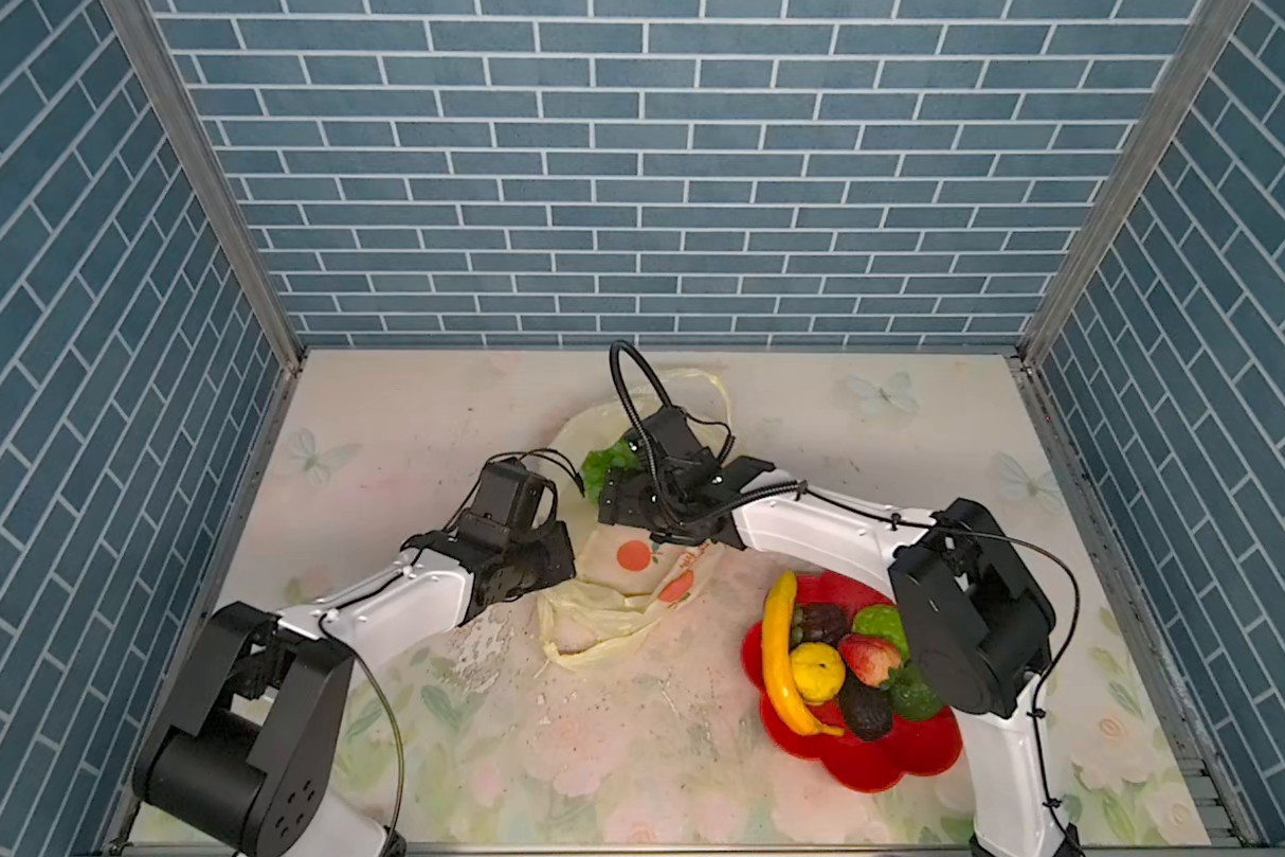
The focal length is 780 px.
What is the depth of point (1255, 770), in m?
0.840
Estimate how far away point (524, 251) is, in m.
1.123
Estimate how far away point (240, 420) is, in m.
1.132
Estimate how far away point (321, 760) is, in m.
0.473
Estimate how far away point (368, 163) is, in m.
1.019
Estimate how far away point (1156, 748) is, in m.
0.857
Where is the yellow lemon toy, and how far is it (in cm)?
(818, 671), 84.4 cm
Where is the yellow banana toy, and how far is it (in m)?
(777, 617), 0.872 m
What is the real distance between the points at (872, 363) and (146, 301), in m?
0.997
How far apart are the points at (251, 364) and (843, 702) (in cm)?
94.5
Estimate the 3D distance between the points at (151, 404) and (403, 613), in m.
0.551
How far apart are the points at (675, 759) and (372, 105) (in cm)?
84.4
